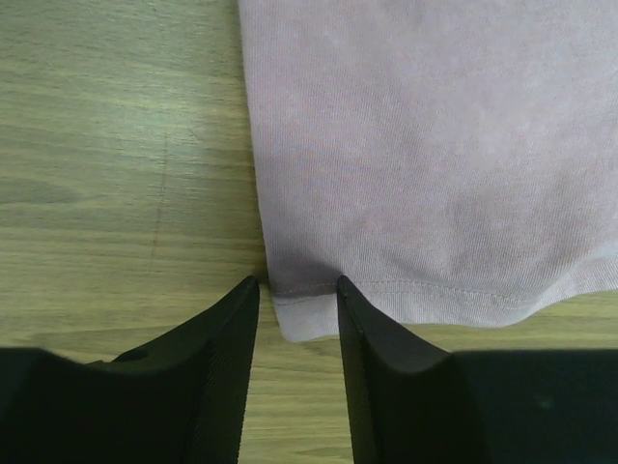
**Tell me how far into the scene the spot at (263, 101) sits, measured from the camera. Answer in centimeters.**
11.4

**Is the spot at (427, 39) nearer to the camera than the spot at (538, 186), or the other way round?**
spot at (427, 39)

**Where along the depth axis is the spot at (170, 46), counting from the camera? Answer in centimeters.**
10.5

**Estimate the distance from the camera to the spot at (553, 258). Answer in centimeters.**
14.7

